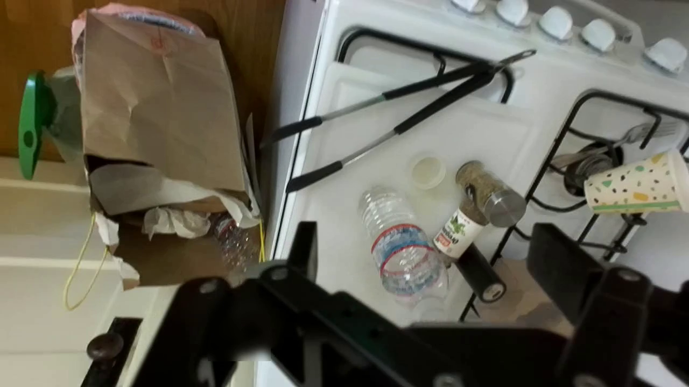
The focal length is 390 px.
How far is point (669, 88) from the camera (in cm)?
55.2
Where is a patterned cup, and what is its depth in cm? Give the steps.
Position in the image: (644, 186)
Edges: (636, 162), (637, 212)
Size in pixels = sqrt((637 - 636)^2 + (212 - 162)^2) = 50 px
Actual size ≈ 6.8 cm
Distance from the camera = focal length * actual size / size in pixels = 390 * 6.8 / 50 = 53.0 cm
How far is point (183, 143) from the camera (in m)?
0.574
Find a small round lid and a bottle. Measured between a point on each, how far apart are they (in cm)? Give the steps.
Small round lid: pixel (506, 203), depth ≈ 42.7 cm
Bottle: pixel (412, 270), depth ≈ 36.3 cm
Offset across the image ≈ 12.7 cm
Depth offset = 42.7 - 36.3 = 6.4 cm
Distance = sqrt(offset across the image^2 + depth offset^2) = sqrt(12.7^2 + 6.4^2) = 14.2 cm
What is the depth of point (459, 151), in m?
0.491
